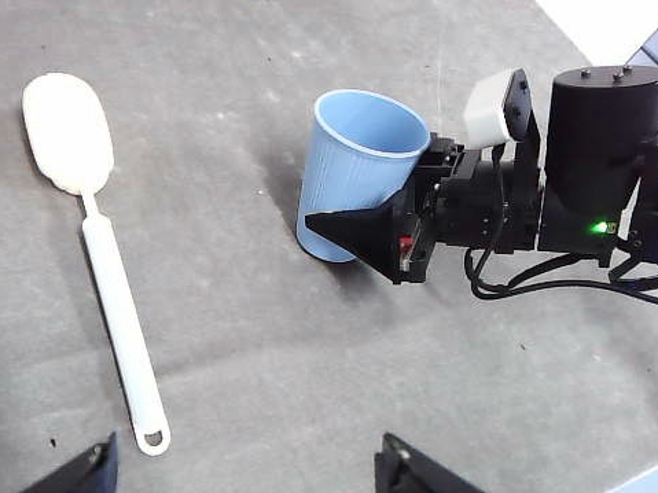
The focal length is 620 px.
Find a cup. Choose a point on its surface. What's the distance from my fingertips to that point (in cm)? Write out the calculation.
Where the fingertips would meet: pixel (248, 456), depth: about 13.3 cm
Cup: pixel (381, 157), depth: about 39.3 cm
Forward = object depth - fingertip depth = 39.3 - 13.3 = 26.0 cm
Right of the fingertips: about 8.3 cm
Down from the fingertips: about -13.6 cm
Straight-line distance = sqrt(forward^2 + right^2 + down^2) = sqrt(26.0^2 + 8.3^2 + (-13.6)^2) = 30.5 cm
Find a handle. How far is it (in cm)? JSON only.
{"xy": [127, 339], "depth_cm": 37.5}
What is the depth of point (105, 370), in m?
0.38
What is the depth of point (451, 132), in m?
0.67
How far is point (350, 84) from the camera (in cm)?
65.6
